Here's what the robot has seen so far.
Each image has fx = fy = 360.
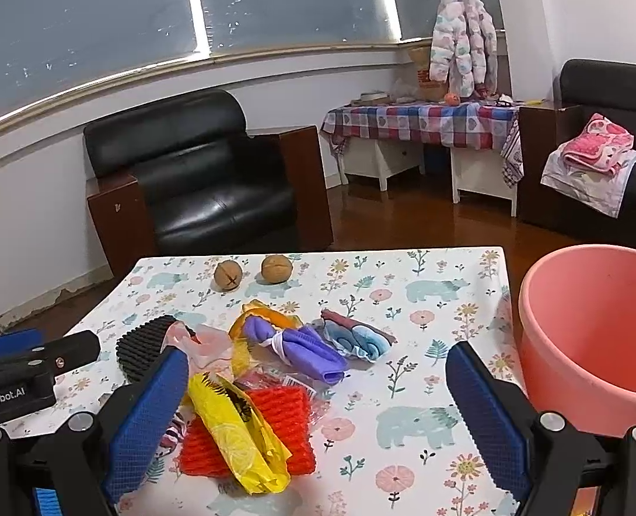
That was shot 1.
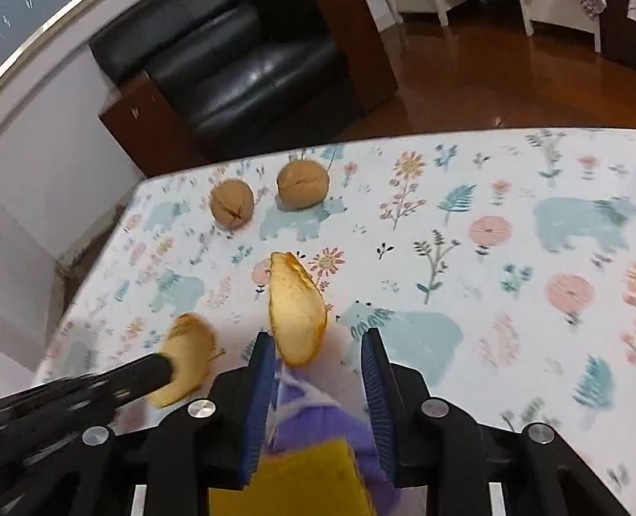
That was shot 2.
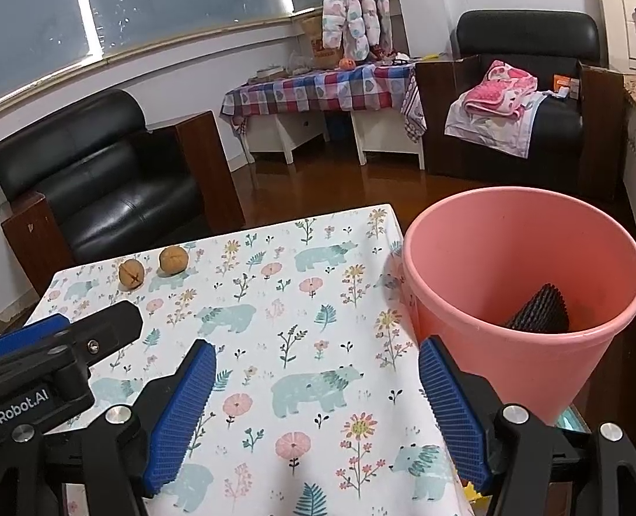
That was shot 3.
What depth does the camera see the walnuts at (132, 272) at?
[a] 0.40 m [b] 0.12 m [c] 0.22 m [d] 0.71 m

[a] 0.40 m

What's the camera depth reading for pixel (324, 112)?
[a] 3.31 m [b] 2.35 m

[b] 2.35 m

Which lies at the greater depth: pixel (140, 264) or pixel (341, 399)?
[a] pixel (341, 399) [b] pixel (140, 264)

[b] pixel (140, 264)

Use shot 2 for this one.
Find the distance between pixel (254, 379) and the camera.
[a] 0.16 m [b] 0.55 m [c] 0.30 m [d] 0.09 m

[d] 0.09 m

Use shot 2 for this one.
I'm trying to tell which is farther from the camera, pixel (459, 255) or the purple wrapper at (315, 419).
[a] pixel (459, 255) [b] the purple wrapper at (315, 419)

[a] pixel (459, 255)

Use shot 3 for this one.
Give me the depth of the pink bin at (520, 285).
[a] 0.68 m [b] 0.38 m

[b] 0.38 m

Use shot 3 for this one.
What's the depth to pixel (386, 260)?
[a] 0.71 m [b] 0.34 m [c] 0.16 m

[b] 0.34 m

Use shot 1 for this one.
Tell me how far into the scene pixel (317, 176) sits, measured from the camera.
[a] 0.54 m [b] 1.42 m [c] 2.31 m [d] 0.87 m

[b] 1.42 m

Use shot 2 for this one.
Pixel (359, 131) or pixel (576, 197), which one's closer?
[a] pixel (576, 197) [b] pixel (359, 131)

[a] pixel (576, 197)

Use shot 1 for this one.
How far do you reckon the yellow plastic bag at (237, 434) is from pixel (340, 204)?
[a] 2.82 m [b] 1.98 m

[b] 1.98 m

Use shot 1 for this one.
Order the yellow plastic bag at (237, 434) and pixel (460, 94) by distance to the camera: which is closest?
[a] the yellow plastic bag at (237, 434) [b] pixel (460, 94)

[a] the yellow plastic bag at (237, 434)

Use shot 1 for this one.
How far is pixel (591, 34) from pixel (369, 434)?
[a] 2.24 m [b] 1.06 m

[a] 2.24 m

